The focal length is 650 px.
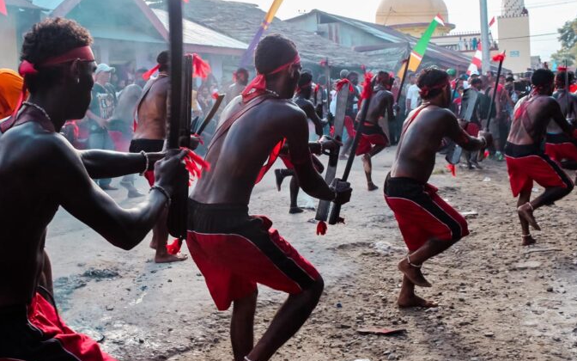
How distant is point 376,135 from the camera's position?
10.7 m

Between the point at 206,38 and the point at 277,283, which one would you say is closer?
the point at 277,283

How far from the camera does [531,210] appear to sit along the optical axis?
22.7ft

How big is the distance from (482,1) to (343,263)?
1535cm

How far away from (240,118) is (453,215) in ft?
7.29

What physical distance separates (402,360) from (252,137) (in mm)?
1774

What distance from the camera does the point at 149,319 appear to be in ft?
15.0

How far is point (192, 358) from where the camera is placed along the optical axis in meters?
4.04

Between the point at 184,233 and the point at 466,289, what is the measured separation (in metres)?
3.60

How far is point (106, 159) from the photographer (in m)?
2.73

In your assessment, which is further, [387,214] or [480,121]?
[480,121]

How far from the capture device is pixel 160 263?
19.6 feet

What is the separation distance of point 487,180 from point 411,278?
748 cm

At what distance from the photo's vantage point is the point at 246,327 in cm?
347

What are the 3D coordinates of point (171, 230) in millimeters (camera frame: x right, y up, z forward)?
(-470, -201, 2577)

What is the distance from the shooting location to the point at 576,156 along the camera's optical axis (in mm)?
9005

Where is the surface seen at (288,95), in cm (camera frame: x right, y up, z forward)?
(0, 48, 369)

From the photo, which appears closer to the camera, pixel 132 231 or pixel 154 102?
pixel 132 231

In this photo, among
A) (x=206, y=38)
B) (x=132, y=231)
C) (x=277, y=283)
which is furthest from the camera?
(x=206, y=38)

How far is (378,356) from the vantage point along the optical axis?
4153mm

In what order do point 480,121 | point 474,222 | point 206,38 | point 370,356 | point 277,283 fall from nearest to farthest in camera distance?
1. point 277,283
2. point 370,356
3. point 474,222
4. point 480,121
5. point 206,38

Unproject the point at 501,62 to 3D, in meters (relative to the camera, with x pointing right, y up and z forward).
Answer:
(2.33, 1.29, 7.14)

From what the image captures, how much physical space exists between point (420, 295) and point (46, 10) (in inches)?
421
